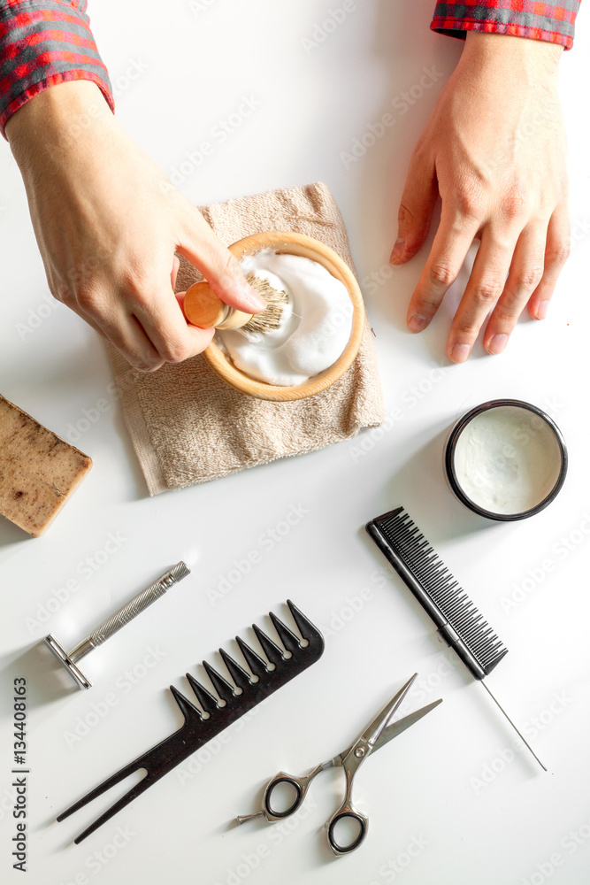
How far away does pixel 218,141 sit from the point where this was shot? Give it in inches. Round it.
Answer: Its depth is about 20 inches.
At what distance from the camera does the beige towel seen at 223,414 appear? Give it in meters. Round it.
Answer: Around 0.51 meters.
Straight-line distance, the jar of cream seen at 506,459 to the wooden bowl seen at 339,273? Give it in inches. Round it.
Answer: Around 6 inches.
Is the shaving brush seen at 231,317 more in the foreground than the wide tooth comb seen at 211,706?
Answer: yes
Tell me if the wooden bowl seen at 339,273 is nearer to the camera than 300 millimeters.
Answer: no
